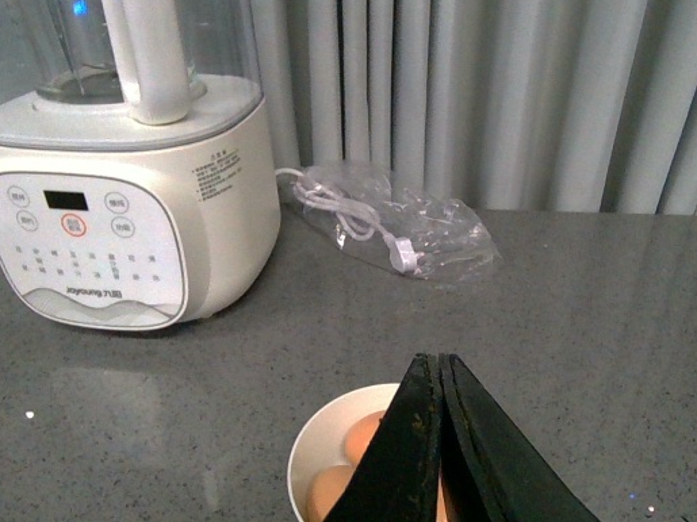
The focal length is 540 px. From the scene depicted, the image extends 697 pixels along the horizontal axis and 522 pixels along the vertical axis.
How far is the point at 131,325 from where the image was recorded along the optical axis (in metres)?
0.429

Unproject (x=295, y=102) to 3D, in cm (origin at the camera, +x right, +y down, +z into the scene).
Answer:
(-6.2, -18.8, 63.7)

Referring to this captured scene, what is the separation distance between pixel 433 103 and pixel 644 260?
283 millimetres

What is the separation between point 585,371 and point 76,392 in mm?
384

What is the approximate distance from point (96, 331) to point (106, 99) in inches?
7.68

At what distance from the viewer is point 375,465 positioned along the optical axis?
0.070m

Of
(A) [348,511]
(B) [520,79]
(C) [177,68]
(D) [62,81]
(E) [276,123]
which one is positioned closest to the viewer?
(A) [348,511]

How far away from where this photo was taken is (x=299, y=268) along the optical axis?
54.6cm

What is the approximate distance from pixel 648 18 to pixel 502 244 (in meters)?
0.281

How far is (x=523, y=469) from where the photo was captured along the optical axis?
6.9 cm

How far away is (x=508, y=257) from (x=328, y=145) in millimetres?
249

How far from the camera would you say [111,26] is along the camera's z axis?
357mm

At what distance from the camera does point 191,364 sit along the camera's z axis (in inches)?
16.90

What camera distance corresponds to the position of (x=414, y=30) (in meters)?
0.545

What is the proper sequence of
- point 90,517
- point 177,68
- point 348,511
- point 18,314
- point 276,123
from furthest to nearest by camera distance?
point 276,123
point 18,314
point 177,68
point 90,517
point 348,511

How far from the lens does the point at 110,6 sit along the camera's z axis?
34.6 centimetres

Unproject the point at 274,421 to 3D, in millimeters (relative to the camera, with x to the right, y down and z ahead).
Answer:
(-51, 111, 378)

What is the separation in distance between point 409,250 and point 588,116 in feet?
0.912

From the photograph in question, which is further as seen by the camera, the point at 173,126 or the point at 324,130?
the point at 324,130

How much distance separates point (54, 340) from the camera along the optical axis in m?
0.461

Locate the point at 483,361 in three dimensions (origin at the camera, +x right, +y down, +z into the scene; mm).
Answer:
(107, 80, 422)

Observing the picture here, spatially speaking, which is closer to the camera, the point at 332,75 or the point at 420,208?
the point at 420,208

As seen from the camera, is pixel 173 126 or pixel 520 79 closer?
pixel 173 126
